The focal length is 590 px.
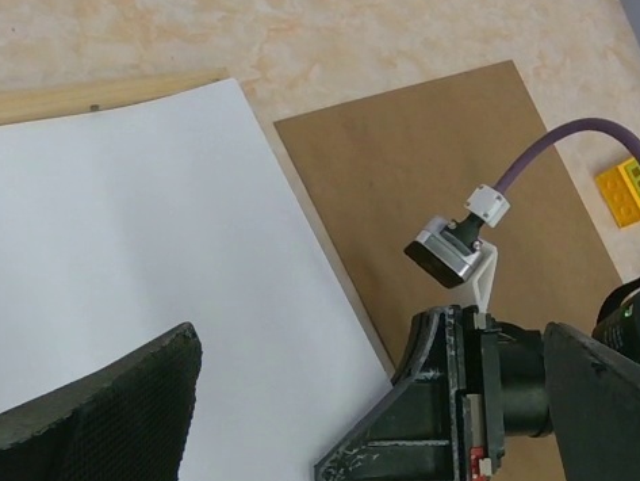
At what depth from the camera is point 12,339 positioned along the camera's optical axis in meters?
0.33

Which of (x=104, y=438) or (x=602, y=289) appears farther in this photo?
(x=602, y=289)

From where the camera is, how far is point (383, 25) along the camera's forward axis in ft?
1.78

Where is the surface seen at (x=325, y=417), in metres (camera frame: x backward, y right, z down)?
(-0.399, 0.004, 0.122)

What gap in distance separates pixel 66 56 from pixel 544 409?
14.65 inches

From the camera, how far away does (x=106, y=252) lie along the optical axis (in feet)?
1.21

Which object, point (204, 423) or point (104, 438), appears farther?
point (204, 423)

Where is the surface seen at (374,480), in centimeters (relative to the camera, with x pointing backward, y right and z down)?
(-32.4, 3.1, 13.6)

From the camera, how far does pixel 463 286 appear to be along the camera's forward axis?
14.03 inches

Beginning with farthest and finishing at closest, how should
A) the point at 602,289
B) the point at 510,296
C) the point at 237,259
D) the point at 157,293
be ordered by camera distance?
the point at 602,289
the point at 510,296
the point at 237,259
the point at 157,293

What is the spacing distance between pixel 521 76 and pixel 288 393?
0.43 meters

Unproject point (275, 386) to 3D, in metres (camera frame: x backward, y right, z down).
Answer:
(-0.391, -0.029, 0.098)

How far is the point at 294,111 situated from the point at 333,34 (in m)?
0.09

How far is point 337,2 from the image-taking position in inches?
20.59

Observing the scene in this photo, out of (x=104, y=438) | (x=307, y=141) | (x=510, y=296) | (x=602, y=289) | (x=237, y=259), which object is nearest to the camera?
(x=104, y=438)

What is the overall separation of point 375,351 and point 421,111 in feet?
0.74

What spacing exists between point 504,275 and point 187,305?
0.28m

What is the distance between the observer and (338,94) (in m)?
0.49

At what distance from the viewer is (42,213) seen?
0.36 meters

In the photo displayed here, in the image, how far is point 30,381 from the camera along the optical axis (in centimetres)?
33.1

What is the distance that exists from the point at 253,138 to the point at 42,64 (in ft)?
0.46

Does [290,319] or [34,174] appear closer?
[34,174]

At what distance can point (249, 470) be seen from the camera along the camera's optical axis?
14.46 inches
